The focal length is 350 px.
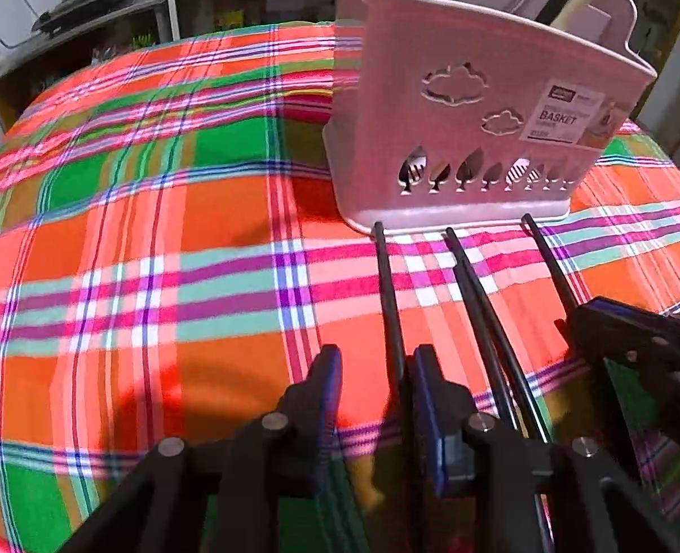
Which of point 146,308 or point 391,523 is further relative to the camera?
point 146,308

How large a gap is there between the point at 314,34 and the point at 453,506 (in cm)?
42.6

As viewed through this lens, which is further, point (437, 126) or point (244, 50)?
point (244, 50)

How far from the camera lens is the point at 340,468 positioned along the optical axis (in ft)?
0.350

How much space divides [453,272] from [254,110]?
159 millimetres

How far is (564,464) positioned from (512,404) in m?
0.060

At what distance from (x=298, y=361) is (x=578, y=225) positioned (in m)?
0.177

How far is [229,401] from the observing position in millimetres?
116

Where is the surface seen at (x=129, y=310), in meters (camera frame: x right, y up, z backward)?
(-0.091, -0.015, -0.130)

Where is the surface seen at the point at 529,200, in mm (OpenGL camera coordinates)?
(102, 41, -165)

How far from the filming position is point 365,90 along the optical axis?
109 mm

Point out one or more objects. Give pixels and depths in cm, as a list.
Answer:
- pink basket [468,115]: 11.4 cm

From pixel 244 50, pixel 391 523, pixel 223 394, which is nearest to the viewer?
pixel 391 523

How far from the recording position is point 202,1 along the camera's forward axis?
905mm

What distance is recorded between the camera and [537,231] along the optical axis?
0.164m

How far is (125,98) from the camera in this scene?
0.233 metres

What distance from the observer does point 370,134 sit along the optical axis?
0.403 ft

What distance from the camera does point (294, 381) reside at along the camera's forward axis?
0.122m
